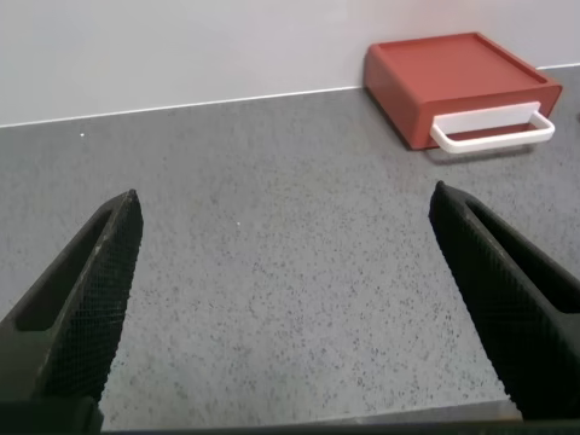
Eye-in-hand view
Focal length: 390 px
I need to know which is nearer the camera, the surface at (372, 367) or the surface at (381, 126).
the surface at (372, 367)
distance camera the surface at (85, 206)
513 millimetres
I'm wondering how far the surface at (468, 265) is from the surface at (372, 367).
274 millimetres
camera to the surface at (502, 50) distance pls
638 millimetres
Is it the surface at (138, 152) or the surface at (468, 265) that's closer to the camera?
the surface at (468, 265)
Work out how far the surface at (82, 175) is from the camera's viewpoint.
563 millimetres
